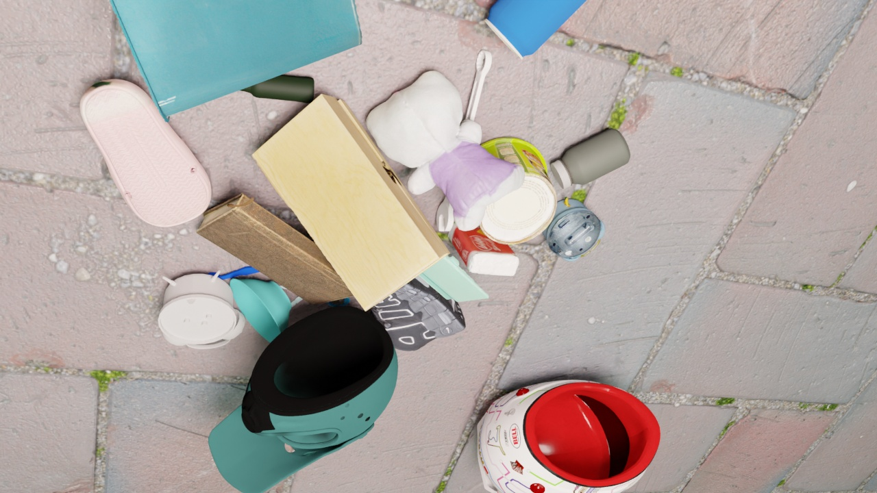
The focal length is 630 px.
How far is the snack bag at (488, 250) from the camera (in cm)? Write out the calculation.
Edges: (449, 234), (515, 273)
Real span across the line of sight: about 11.7 cm
Span in pixels = sqrt((515 - 449)^2 + (273 - 234)^2) = 77 px
Distance = focal length * real span / span in pixels = 630 * 11.7 / 77 = 95.7 cm
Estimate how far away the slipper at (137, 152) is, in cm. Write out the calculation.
Edges: (90, 86), (191, 220)
Real span across the line of sight: about 21.3 cm
Span in pixels = sqrt((191 - 90)^2 + (220 - 86)^2) = 168 px
Distance = focal length * real span / span in pixels = 630 * 21.3 / 168 = 79.9 cm
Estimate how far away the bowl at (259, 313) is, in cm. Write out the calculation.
Edges: (233, 278), (279, 334)
Real span across the line of sight: about 10.9 cm
Span in pixels = sqrt((279 - 233)^2 + (334 - 278)^2) = 72 px
Distance = focal length * real span / span in pixels = 630 * 10.9 / 72 = 95.4 cm
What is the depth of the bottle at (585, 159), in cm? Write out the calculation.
Edges: (552, 181), (627, 143)
Real span across the line of sight: about 12.6 cm
Span in pixels = sqrt((627 - 552)^2 + (181 - 143)^2) = 84 px
Distance = focal length * real span / span in pixels = 630 * 12.6 / 84 = 94.5 cm
